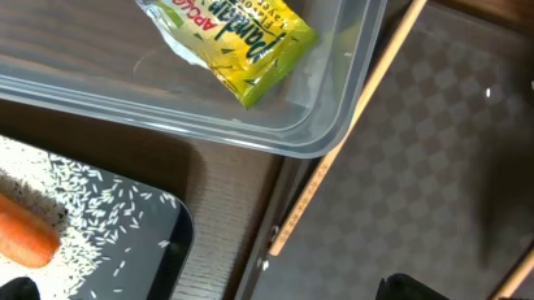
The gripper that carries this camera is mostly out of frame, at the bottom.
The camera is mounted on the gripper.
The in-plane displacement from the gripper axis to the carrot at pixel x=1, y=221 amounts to 127 mm left and 81 mm down.
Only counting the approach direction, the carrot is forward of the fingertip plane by 140 mm.
